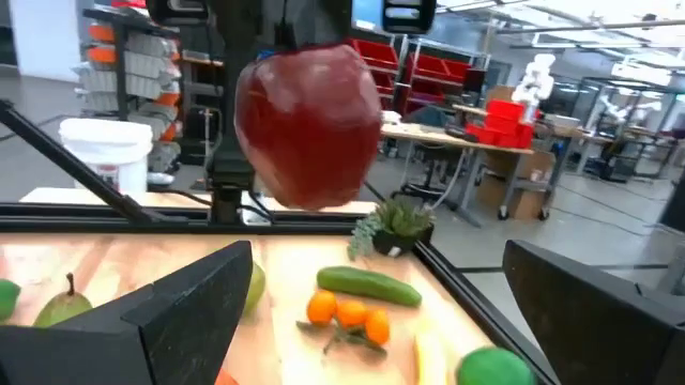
If you stretched a string from the point at 529,139 straight to the point at 354,285, how long would it be?
(A) 144.1 cm (B) 295.1 cm
Answer: (B) 295.1 cm
State how much farther from the camera the point at 529,139 is than the point at 491,344.
(A) 419.7 cm (B) 246.6 cm (C) 144.9 cm (D) 85.1 cm
Answer: (B) 246.6 cm
Report the depth value at the point at 605,181.
(A) 558.2 cm (B) 322.8 cm
Answer: (A) 558.2 cm
Please determine how far apart the point at 311,232 and the point at 605,181 are.
(A) 226.3 cm (B) 653.8 cm (C) 384.7 cm
Answer: (B) 653.8 cm
How far apart, point to point, are the point at 354,231 and the point at 491,344?
(A) 31.6 cm (B) 20.1 cm
Answer: (A) 31.6 cm
The point at 354,285: less than 35 cm from camera?
(A) No (B) Yes
Answer: (A) No
The point at 211,363 is less than 12 cm from camera, true?
(A) No (B) Yes
Answer: (B) Yes
